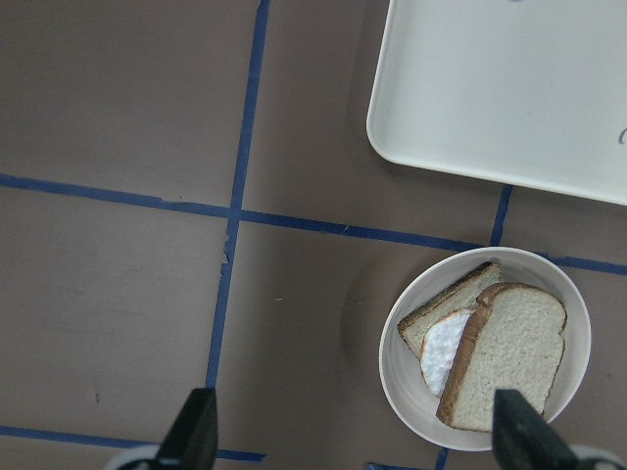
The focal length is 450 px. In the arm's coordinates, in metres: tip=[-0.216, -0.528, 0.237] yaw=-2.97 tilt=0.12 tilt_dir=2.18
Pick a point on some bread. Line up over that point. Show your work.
Bread: at (510, 348)
Where the gripper would land: (315, 243)
Gap right in the image: about 0.162 m
Gap up in the image: about -0.084 m
Image right, in the arm's axes = (cos(yaw), sin(yaw)) = (cos(-2.97), sin(-2.97)) = (-0.985, -0.171)
Image up, in the arm's axes = (-sin(yaw), cos(yaw)) = (0.171, -0.985)
Move = gap right * image right + gap up * image up = 0.162 * (-0.985, -0.171) + (-0.084) * (0.171, -0.985) = (-0.174, 0.055) m
Target = tip + move = (-0.216, -0.528) + (-0.174, 0.055) = (-0.390, -0.473) m
Length of the move = sqrt((-0.174)^2 + 0.055^2) = 0.182 m
Lined up to begin with (within 0.02 m)? 0.182 >= 0.02, so no
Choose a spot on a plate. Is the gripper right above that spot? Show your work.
Plate: at (414, 405)
Where the gripper would land: (315, 243)
Gap right in the image: about 0.089 m
Gap up in the image: about -0.150 m
Image right, in the arm's axes = (cos(yaw), sin(yaw)) = (cos(-2.97), sin(-2.97)) = (-0.985, -0.171)
Image up, in the arm's axes = (-sin(yaw), cos(yaw)) = (0.171, -0.985)
Move = gap right * image right + gap up * image up = 0.089 * (-0.985, -0.171) + (-0.150) * (0.171, -0.985) = (-0.113, 0.133) m
Target = tip + move = (-0.216, -0.528) + (-0.113, 0.133) = (-0.329, -0.395) m
Length of the move = sqrt((-0.113)^2 + 0.133^2) = 0.175 m
Lined up (within 0.02 m)? 0.175 >= 0.02, so no
